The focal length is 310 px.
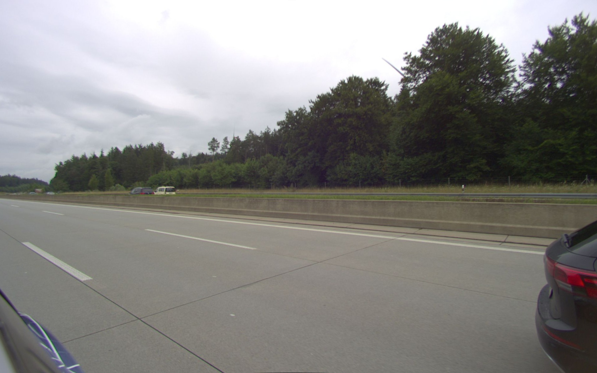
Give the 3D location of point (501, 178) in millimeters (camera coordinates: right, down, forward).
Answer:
(27877, -870, 41678)

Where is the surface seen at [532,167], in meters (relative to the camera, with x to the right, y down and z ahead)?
(27.52, -2.06, 35.76)

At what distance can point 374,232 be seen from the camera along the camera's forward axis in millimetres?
10066

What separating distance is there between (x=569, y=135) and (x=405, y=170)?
59.7 ft

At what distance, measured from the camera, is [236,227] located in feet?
40.6

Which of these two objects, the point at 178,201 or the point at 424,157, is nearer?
the point at 178,201

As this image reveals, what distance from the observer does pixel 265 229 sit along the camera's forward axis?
11.4 m

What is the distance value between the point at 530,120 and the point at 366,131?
2427cm

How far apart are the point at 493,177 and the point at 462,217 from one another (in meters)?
40.0

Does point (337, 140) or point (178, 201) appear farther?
point (337, 140)

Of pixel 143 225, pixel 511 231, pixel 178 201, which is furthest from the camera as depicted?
pixel 178 201

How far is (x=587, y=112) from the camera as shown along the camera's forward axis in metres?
33.6

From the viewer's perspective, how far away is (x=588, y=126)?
3425 centimetres

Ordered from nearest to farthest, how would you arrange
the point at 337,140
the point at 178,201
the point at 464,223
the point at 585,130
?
the point at 464,223
the point at 178,201
the point at 585,130
the point at 337,140

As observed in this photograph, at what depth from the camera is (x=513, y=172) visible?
38.4m

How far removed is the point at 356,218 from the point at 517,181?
38.6 m

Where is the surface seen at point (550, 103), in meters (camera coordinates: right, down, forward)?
(30.78, -9.58, 37.26)

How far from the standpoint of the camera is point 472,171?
41.0 meters

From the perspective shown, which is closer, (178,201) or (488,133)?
(178,201)

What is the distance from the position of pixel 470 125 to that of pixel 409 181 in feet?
43.0

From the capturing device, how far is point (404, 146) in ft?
153

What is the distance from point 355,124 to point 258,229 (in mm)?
45644

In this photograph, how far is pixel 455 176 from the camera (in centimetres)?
4229
